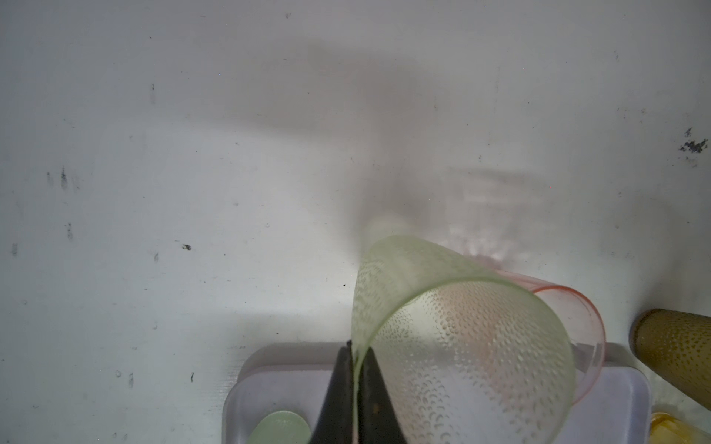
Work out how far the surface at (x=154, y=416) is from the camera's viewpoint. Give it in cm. 20.1 centimeters
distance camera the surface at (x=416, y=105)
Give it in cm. 20.4 centimeters
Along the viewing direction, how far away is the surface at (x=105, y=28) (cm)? 17.9 centimeters
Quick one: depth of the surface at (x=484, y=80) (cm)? 20.9 centimeters
